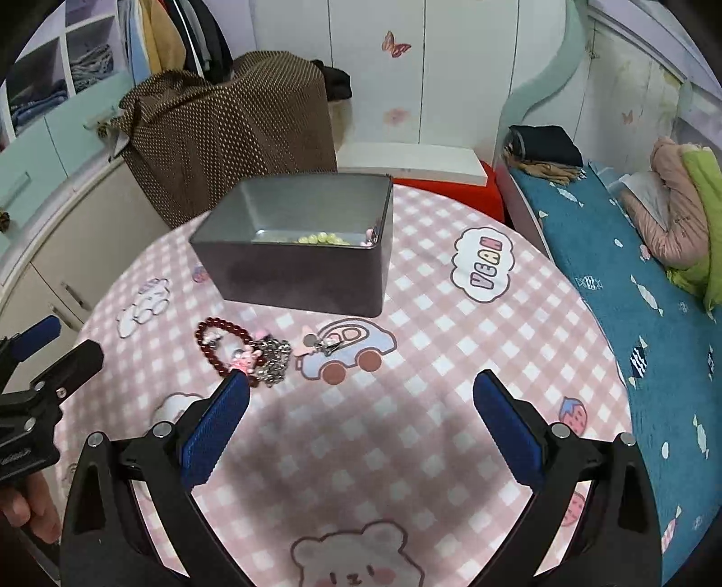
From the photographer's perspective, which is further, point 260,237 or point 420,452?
point 260,237

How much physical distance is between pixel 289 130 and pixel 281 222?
1.837 ft

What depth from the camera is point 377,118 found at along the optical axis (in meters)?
1.105

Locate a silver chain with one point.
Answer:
(273, 356)

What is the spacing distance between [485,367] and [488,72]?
127.6 cm

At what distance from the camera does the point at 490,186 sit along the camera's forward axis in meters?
0.979

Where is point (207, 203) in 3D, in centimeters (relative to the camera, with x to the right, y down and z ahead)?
(-44.0, -25.8, 68.4)

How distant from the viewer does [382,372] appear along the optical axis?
0.590 ft

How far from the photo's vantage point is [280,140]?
2.099ft

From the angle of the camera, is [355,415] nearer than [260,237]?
Yes

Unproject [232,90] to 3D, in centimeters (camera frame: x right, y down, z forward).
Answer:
(-28.5, -44.9, 44.6)

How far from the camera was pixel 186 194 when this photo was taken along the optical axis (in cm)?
68.5

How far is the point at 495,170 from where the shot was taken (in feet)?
3.748

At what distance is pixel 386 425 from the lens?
0.514ft

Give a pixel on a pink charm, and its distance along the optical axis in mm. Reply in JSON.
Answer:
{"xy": [244, 360], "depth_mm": 180}

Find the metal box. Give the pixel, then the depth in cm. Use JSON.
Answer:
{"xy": [297, 252], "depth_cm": 16.7}

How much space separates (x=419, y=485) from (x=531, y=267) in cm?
21.0

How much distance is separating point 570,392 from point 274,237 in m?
0.297

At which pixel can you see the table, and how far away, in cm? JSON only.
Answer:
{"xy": [451, 361], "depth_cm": 18.0}

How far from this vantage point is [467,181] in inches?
38.41

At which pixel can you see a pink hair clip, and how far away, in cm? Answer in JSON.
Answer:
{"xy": [323, 345], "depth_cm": 19.5}

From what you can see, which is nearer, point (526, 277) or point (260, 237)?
point (526, 277)

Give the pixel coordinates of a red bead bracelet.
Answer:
(215, 342)
